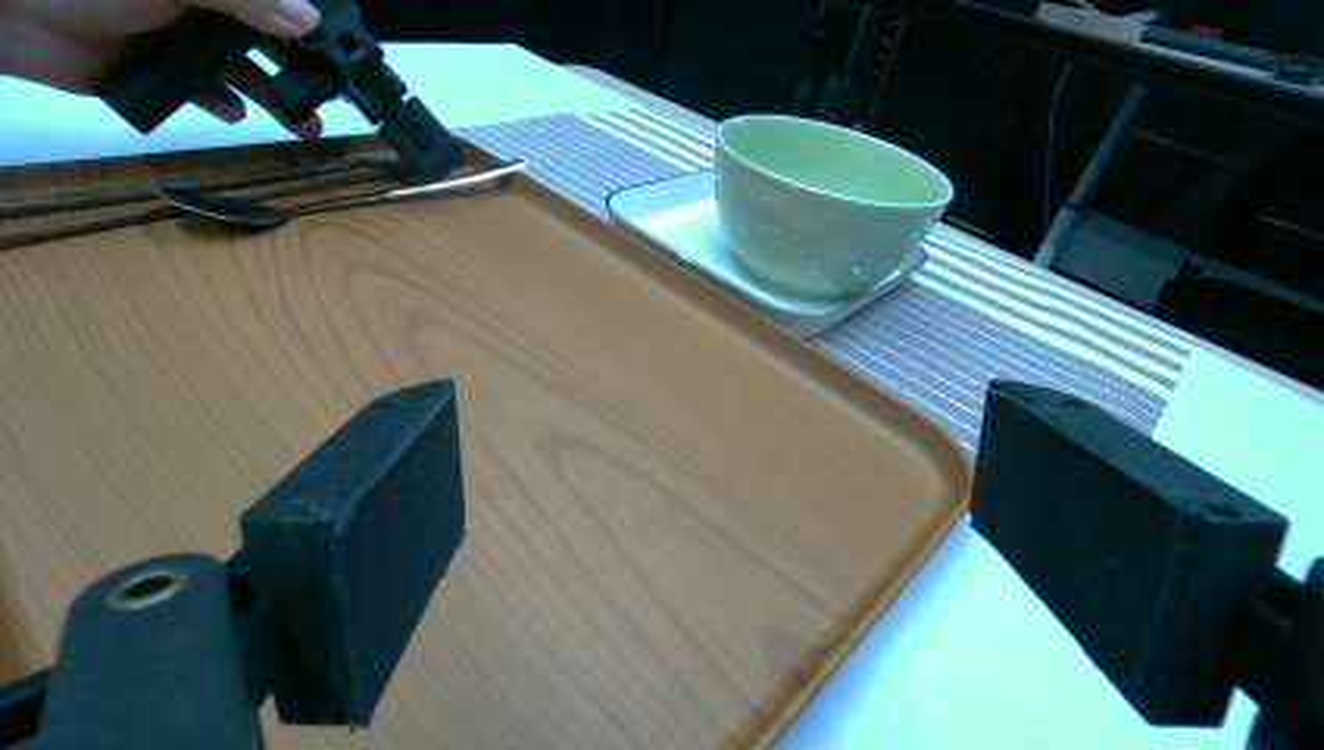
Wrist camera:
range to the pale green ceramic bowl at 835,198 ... 296 millimetres
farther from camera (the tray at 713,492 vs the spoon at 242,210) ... The spoon
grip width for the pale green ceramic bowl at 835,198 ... 100 millimetres
